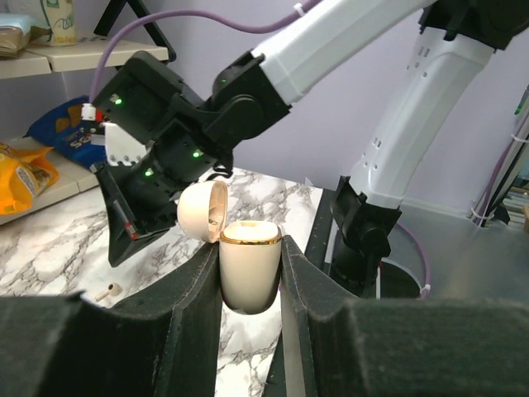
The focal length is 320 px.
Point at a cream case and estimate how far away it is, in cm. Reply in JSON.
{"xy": [249, 243], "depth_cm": 11.6}
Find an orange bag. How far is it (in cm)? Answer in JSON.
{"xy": [26, 173], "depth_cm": 46.8}
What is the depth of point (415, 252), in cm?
56.8
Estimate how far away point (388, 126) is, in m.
0.363
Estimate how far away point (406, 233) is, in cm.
61.1
